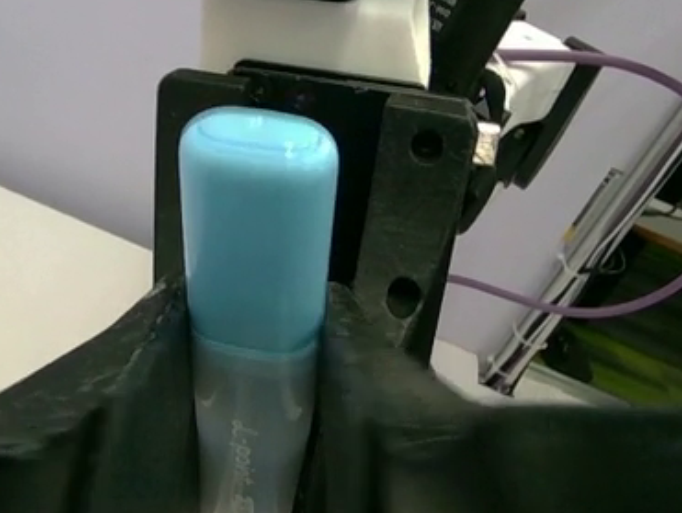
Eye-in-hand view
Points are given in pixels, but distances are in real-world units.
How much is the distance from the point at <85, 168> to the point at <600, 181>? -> Close to 59.1 cm.
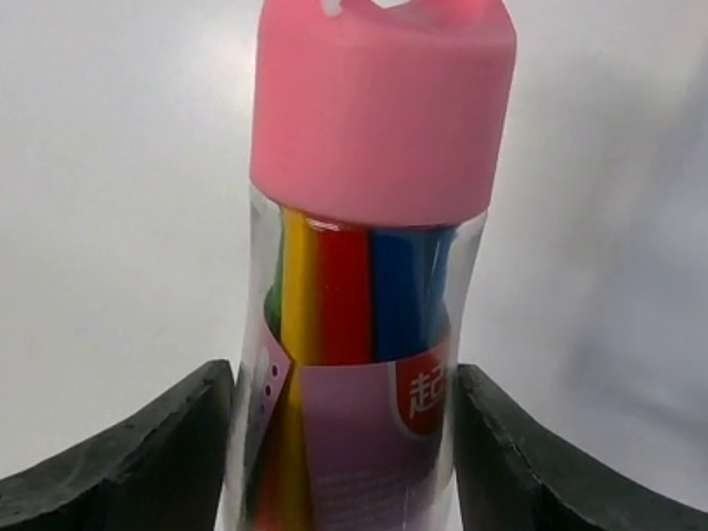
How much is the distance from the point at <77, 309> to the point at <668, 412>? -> Close to 26.7 cm.
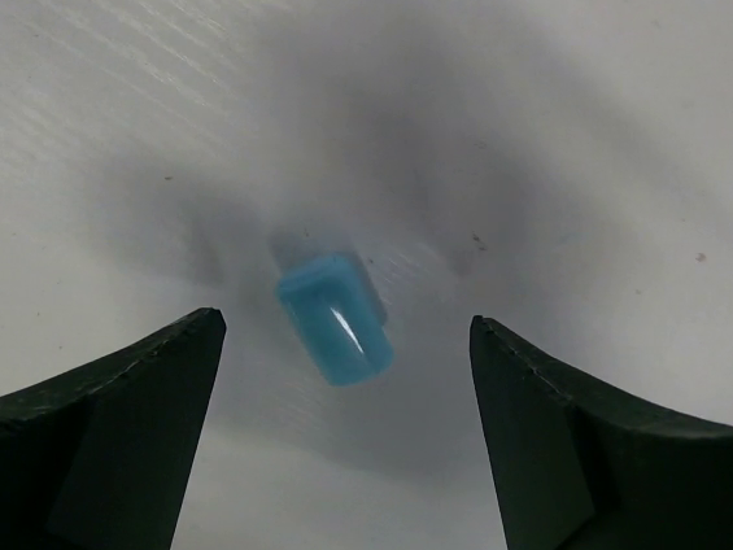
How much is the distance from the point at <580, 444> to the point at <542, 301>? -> Close to 10.6 cm.
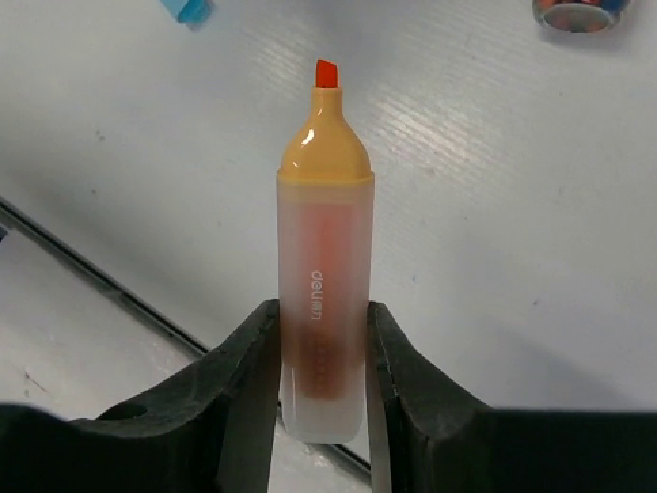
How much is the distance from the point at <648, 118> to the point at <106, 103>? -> Close to 33.9 cm.
